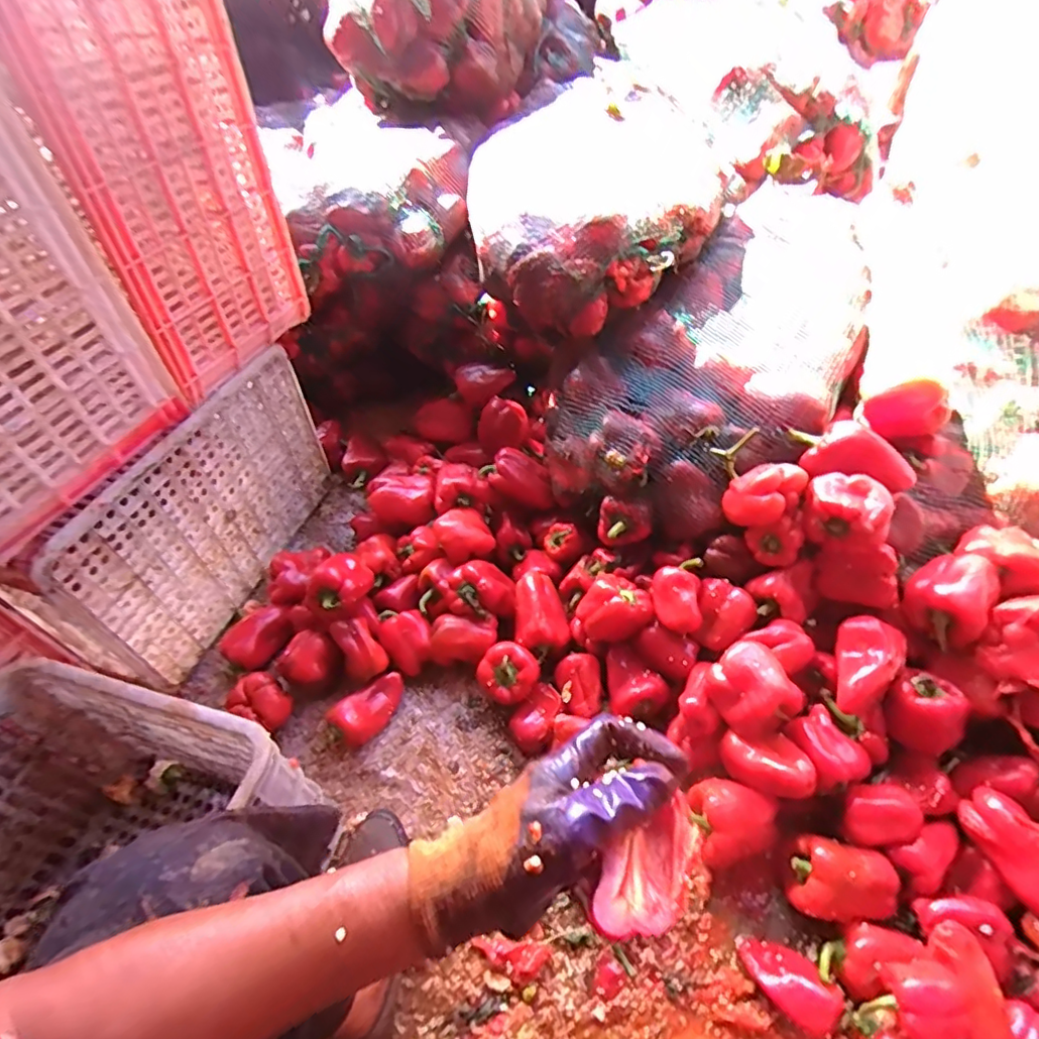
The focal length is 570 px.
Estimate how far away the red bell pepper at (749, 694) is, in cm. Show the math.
Edges: (724, 652), (780, 726)
Real size ~ 12.0 cm
Apparent size = sqrt((780 - 724)**2 + (726 - 652)**2) = 93 px
Distance = focal length * real size / apparent size = 570 * 12.0 / 93 = 73.5 cm
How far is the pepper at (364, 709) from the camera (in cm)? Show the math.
Edges: (337, 733), (404, 683)
Real size ~ 12.5 cm
Apparent size = sqrt((404 - 337)**2 + (733 - 683)**2) = 84 px
Distance = focal length * real size / apparent size = 570 * 12.5 / 84 = 84.8 cm
